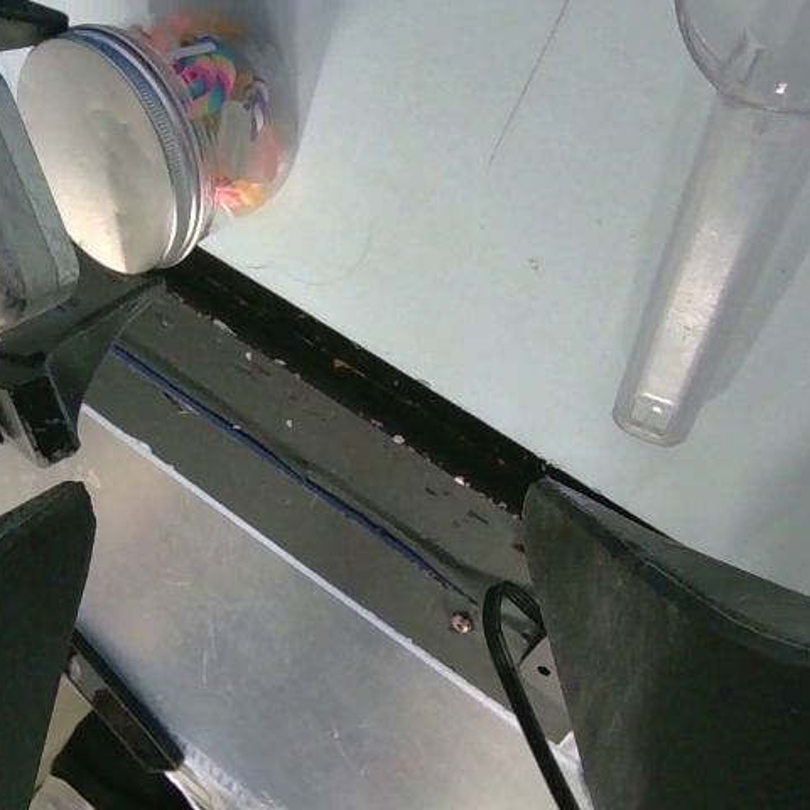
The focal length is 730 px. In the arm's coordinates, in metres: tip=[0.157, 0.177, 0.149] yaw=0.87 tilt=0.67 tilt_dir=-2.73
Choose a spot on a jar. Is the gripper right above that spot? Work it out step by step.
Jar: pixel (156, 100)
Where the gripper would land: (554, 261)
Error right in the picture ≈ -0.109 m
Error up in the picture ≈ 0.050 m
Picture right, in the arm's axes = (cos(yaw), sin(yaw)) = (cos(0.87), sin(0.87)) = (0.645, 0.764)
Picture up, in the arm's axes = (-sin(yaw), cos(yaw)) = (-0.764, 0.645)
Move = error right × picture right + error up × picture up = -0.109 × (0.645, 0.764) + 0.050 × (-0.764, 0.645) = (-0.109, -0.051) m
Target = tip + move = (0.157, 0.177) + (-0.109, -0.051) = (0.048, 0.126) m
Length of the move = √((-0.109)² + (-0.051)²) = 0.120 m
Lined up (within 0.02 m)? 0.120 ≥ 0.02, so no
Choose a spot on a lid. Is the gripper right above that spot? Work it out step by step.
Lid: pixel (110, 134)
Where the gripper would land: (554, 261)
Error right in the picture ≈ -0.129 m
Error up in the picture ≈ 0.039 m
Picture right, in the arm's axes = (cos(yaw), sin(yaw)) = (cos(0.87), sin(0.87)) = (0.645, 0.764)
Picture up, in the arm's axes = (-sin(yaw), cos(yaw)) = (-0.764, 0.645)
Move = error right × picture right + error up × picture up = -0.129 × (0.645, 0.764) + 0.039 × (-0.764, 0.645) = (-0.113, -0.073) m
Target = tip + move = (0.157, 0.177) + (-0.113, -0.073) = (0.044, 0.104) m
Length of the move = √((-0.113)² + (-0.073)²) = 0.135 m
Lined up (within 0.02 m)? 0.135 ≥ 0.02, so no
